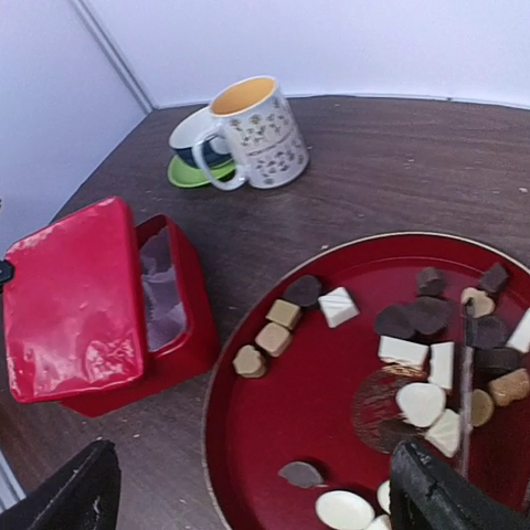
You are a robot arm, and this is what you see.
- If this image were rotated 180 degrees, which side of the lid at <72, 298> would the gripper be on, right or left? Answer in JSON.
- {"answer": "left"}
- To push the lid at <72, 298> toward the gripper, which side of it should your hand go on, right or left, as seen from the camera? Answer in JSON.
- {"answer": "left"}
